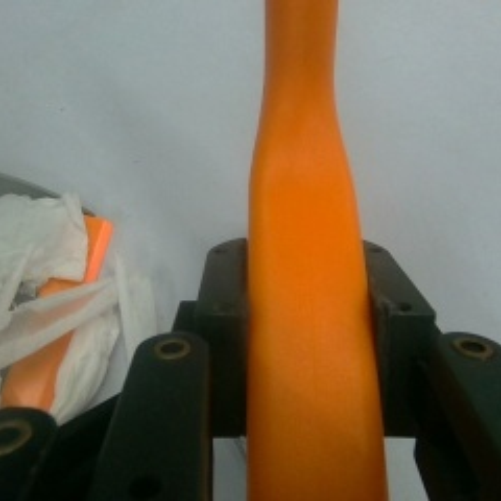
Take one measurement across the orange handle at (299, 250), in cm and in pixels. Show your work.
Actual size ≈ 2.2 cm
Edge pixels: (251, 250), (362, 250)
Apparent size = 362 − 251 = 111 px
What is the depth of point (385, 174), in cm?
18.9
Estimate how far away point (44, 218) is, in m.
0.179
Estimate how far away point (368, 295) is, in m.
0.085
